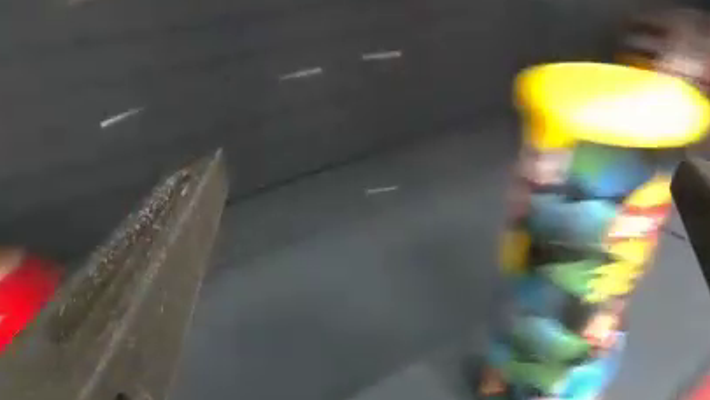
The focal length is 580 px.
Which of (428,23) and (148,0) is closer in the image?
(148,0)

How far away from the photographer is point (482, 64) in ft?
1.852

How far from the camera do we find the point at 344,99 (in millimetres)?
486

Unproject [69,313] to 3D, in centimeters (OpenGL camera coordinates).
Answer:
(-3.9, -1.6, -8.3)

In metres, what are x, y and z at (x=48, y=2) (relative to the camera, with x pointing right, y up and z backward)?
(-0.175, 0.113, -0.344)

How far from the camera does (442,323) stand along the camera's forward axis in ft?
1.291

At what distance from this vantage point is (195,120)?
41.9cm

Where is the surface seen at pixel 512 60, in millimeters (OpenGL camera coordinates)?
(165, 145, -588)

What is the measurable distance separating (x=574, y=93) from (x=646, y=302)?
265mm

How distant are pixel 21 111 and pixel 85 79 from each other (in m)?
0.040

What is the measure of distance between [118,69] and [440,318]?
268 millimetres

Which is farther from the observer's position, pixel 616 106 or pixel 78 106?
pixel 78 106

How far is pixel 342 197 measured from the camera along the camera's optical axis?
502mm

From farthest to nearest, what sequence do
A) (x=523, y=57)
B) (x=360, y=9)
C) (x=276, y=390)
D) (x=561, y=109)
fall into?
(x=523, y=57) > (x=360, y=9) > (x=276, y=390) > (x=561, y=109)

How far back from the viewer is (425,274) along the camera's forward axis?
434 mm

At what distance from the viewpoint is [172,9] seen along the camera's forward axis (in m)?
0.379

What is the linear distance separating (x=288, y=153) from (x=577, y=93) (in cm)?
29.2

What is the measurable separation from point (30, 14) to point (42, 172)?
9.7 cm

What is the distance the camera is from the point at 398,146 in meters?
0.544

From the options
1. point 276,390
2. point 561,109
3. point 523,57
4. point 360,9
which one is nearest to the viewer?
point 561,109

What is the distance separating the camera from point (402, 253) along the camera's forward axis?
454 mm

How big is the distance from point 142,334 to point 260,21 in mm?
361

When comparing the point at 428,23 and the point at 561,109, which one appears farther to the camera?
the point at 428,23
